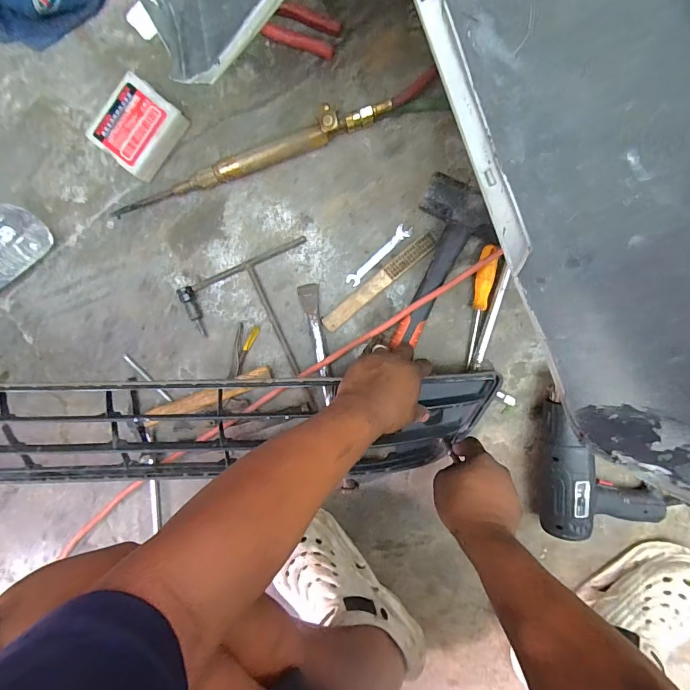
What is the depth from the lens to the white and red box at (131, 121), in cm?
54.7
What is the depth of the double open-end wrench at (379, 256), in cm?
57.5
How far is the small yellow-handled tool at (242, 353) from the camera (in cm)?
59.0
